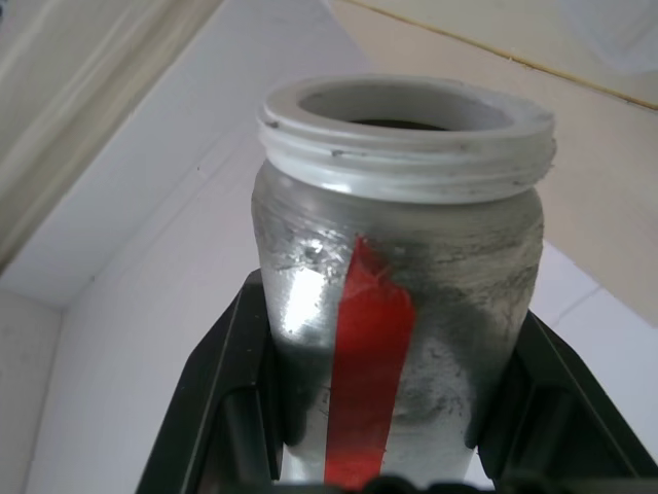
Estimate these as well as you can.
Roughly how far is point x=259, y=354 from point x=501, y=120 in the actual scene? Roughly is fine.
About 0.05m

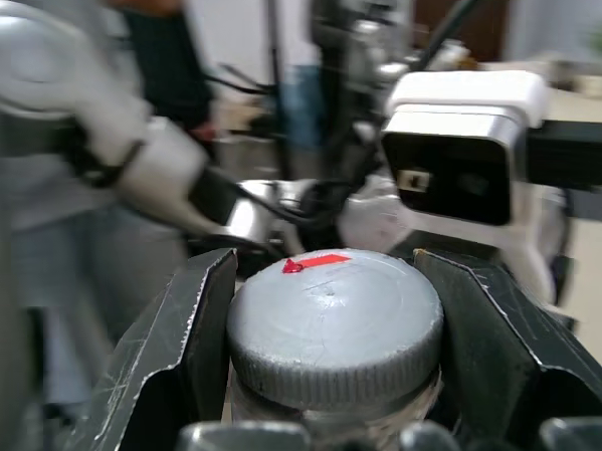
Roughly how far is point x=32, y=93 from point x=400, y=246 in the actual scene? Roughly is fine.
About 0.20m

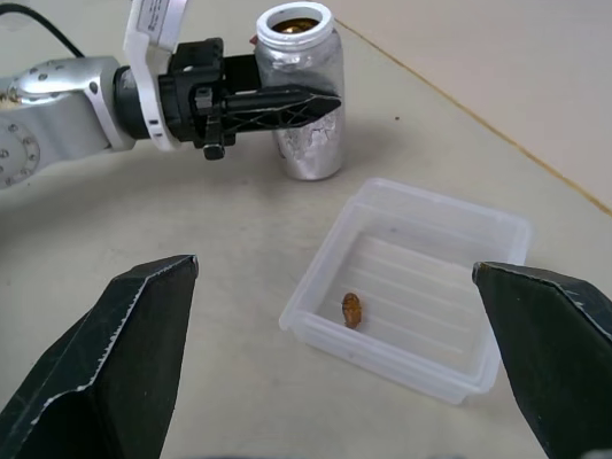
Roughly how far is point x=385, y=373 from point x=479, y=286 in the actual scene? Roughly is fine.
About 0.14m

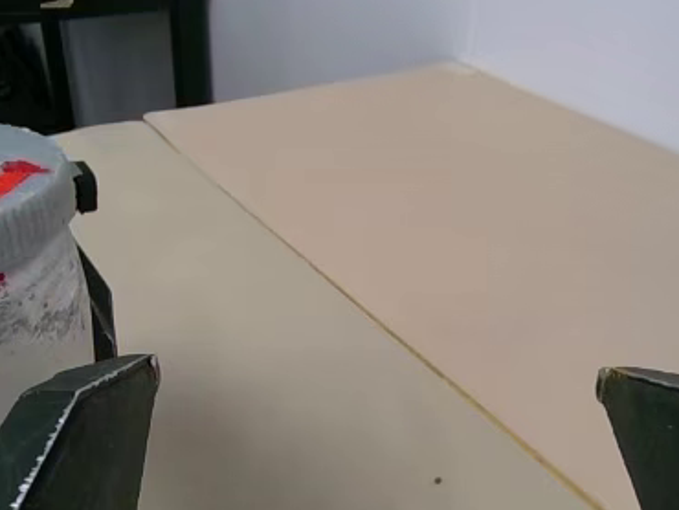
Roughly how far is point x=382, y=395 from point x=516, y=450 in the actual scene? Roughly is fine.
About 0.07m

